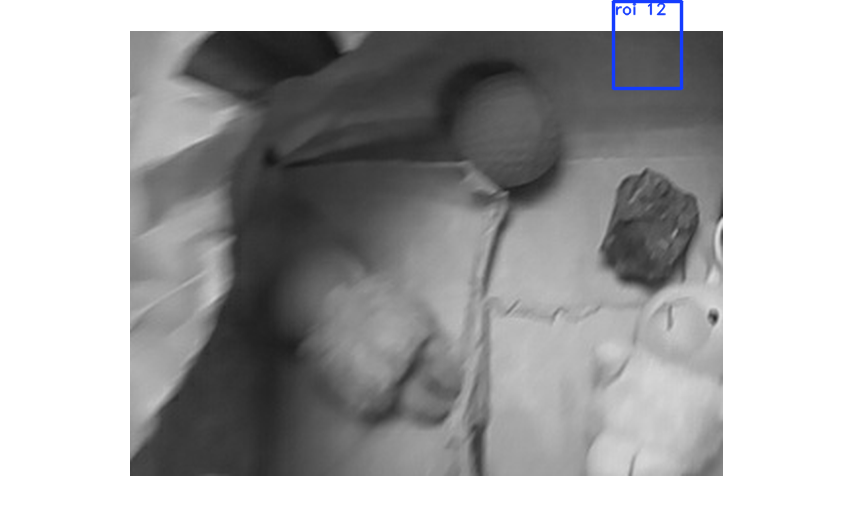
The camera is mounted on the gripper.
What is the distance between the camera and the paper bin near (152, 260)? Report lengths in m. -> 0.153 metres
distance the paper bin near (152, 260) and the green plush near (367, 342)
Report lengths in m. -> 0.076 metres
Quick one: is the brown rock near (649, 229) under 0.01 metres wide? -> no
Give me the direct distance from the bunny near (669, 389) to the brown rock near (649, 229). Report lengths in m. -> 0.058 metres
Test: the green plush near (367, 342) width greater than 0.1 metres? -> no
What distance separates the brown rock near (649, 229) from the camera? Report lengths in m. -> 0.224 metres
